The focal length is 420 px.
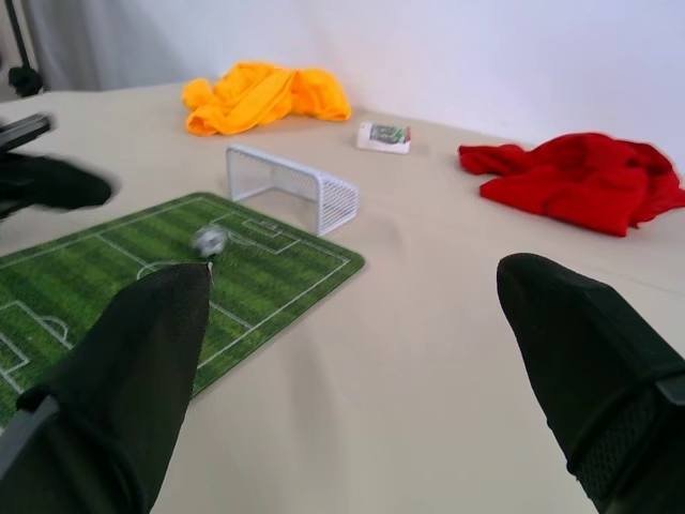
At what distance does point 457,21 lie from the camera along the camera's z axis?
0.711 m

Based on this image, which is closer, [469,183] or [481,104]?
[469,183]

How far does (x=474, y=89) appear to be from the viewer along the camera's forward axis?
2.426ft

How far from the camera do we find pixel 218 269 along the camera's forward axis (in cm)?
31.4

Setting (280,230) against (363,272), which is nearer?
(363,272)

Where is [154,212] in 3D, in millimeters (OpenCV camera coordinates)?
(-166, -39, 388)

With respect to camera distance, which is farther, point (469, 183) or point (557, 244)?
point (469, 183)

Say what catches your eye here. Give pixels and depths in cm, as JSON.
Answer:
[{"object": "ball", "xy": [211, 240], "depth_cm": 32.8}]

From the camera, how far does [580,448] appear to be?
0.231ft

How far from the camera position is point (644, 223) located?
462 mm

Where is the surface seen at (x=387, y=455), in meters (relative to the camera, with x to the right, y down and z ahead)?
(0.025, 0.094, 0.195)

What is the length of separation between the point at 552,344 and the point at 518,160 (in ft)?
1.702

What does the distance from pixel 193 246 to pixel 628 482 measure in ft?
1.035

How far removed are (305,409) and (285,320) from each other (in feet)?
0.225

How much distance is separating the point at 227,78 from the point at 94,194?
486 mm

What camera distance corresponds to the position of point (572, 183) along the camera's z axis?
17.21 inches

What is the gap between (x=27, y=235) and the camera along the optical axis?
1.109 feet

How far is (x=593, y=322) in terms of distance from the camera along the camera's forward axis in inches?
2.65
